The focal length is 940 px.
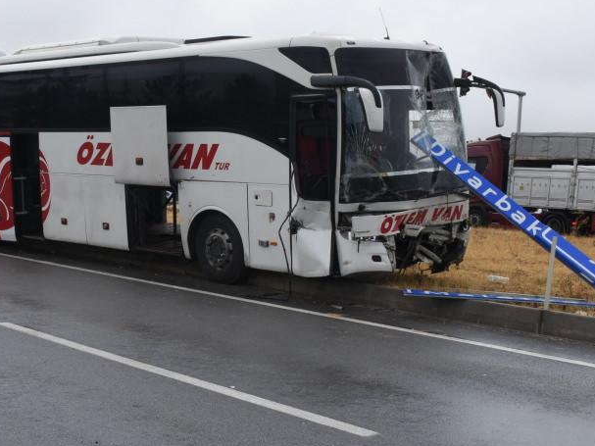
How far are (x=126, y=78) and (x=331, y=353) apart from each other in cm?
698

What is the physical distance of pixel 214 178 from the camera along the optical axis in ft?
41.9

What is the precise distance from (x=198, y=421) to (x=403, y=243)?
20.1 ft

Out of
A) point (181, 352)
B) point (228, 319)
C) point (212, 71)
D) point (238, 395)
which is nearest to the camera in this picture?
point (238, 395)

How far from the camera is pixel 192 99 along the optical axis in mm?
13037

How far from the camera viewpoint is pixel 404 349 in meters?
8.97

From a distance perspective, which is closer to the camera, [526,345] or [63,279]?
[526,345]

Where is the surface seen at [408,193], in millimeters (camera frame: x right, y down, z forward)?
(1336, -356, 11528)

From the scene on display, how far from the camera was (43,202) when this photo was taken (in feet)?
52.0

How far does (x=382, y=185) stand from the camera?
1140 cm

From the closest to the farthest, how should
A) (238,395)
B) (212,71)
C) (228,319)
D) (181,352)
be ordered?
(238,395) < (181,352) < (228,319) < (212,71)

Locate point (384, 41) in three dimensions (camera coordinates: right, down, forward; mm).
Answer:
(1076, -2255, 11824)

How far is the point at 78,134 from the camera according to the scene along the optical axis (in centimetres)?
1486

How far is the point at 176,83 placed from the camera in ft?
43.4

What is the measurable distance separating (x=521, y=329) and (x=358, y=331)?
1790 mm

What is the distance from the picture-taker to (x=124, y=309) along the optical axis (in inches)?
420

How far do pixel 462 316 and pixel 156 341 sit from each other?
3.74 meters

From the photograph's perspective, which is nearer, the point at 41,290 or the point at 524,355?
the point at 524,355

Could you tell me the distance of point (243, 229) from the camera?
41.0ft

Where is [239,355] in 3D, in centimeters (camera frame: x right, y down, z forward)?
(-52, 119, 838)

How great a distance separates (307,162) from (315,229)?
0.84 m

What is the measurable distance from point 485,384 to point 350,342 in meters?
1.86

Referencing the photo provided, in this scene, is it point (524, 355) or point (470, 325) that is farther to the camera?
point (470, 325)
